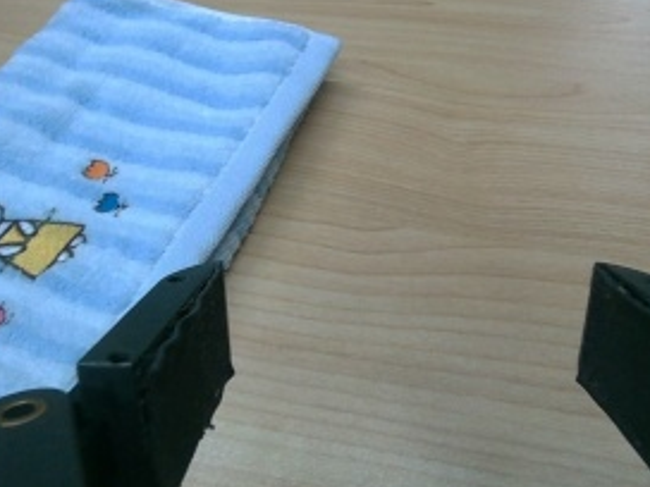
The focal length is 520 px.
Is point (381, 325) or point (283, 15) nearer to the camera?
point (381, 325)

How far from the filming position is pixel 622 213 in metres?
0.174

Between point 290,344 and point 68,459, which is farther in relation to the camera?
point 290,344

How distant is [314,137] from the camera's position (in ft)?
0.688

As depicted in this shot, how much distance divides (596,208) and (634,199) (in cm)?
1.5

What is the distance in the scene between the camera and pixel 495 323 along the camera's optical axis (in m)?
0.153

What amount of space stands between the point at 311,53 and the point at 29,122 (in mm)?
107

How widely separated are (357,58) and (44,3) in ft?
0.591

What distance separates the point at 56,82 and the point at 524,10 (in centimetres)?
21.6

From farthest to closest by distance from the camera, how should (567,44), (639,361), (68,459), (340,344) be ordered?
1. (567,44)
2. (340,344)
3. (639,361)
4. (68,459)

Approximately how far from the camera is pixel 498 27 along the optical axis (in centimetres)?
25.0

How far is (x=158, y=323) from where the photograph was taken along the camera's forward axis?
75 mm

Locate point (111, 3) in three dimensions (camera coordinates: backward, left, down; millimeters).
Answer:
(-234, 92, -104)

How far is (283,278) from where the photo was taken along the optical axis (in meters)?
0.169

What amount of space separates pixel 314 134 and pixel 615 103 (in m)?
0.126

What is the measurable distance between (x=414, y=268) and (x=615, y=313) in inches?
3.37

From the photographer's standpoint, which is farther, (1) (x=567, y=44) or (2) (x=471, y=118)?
(1) (x=567, y=44)

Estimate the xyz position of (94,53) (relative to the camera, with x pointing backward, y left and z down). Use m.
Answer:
(-0.220, 0.094, -0.078)

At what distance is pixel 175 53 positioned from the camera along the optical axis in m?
0.217

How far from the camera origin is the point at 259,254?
0.176 meters

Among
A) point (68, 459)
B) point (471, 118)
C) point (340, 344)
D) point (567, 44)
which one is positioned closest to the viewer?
point (68, 459)

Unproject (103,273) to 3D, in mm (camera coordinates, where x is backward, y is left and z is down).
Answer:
(-156, 65, 9)

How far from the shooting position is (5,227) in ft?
0.561
